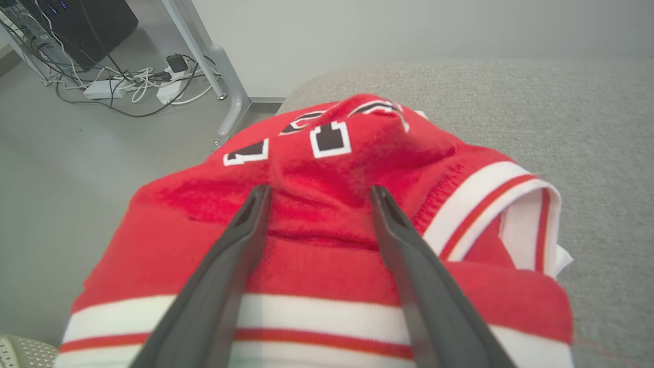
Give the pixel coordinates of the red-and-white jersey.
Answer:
(329,245)

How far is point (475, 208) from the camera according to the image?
11.1 cm

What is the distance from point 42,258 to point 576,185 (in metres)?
1.13

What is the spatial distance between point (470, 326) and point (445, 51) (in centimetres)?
59.9

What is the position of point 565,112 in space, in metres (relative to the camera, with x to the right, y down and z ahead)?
(0.199, -0.059, 0.205)

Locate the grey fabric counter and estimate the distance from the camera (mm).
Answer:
(597, 125), 191 mm

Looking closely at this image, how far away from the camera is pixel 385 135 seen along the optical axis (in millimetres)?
111

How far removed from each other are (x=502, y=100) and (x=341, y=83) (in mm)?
171

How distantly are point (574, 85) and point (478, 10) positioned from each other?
0.31m

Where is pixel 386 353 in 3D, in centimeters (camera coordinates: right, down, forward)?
(1.8, 5.1, 7.8)

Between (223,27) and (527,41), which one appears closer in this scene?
(527,41)

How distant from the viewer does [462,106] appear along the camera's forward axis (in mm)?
233

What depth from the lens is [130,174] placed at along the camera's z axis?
93.5cm

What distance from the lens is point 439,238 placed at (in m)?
0.11

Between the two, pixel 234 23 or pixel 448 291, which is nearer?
pixel 448 291

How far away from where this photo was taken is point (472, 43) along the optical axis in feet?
1.62

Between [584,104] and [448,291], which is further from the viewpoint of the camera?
[584,104]

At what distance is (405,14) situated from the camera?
0.49m

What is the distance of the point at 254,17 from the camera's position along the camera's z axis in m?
0.59
